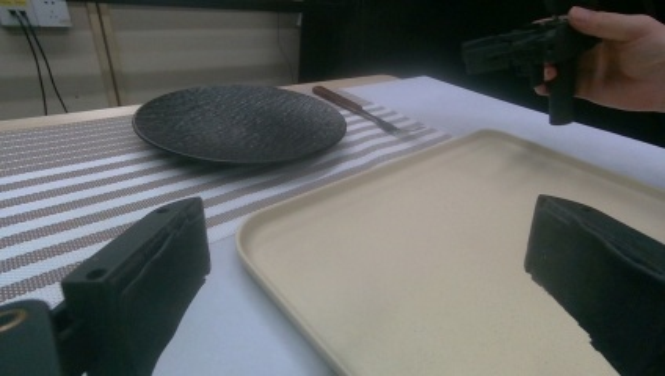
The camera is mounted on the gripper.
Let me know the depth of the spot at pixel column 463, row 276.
Approximately 221 millimetres.
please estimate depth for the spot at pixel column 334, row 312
About 185 millimetres.
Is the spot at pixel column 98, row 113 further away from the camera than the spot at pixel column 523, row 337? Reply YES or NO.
YES
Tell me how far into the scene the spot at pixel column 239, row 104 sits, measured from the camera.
I'd say 406 millimetres.
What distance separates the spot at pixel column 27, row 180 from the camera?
About 254 millimetres from the camera.
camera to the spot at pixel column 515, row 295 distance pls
It's about 212 millimetres away.
